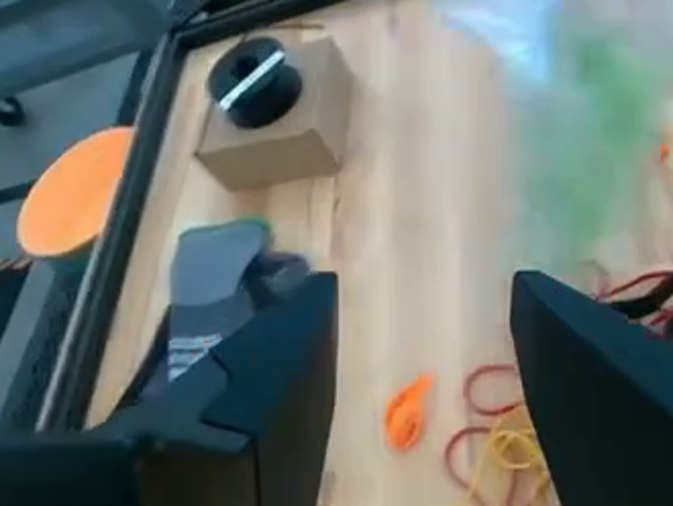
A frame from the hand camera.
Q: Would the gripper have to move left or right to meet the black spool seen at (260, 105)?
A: Left.
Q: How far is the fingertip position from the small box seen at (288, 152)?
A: About 40.4cm.
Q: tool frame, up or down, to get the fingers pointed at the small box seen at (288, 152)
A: Down.
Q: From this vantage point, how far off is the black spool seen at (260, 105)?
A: About 49.8cm.
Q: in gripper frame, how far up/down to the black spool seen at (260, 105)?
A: Down 5.3cm.
